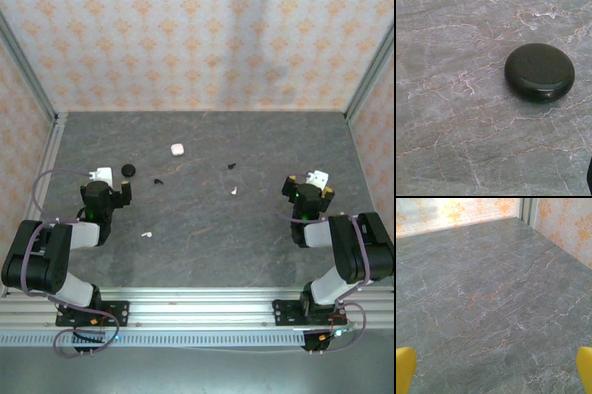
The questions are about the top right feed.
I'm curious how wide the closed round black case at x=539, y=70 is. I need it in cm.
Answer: 4.9 cm
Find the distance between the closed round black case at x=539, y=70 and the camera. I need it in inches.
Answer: 6.9 in
